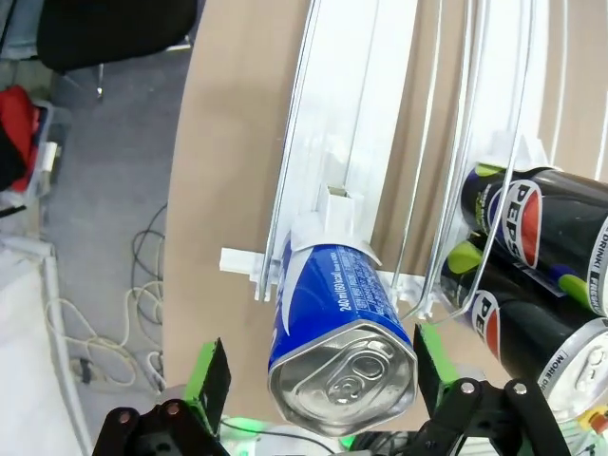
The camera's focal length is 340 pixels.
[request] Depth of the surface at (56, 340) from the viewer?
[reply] 1272 mm
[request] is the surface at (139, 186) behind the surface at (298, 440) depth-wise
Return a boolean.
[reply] true
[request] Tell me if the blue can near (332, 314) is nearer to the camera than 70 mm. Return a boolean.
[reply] false
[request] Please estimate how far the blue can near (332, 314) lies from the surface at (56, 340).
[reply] 1736 mm
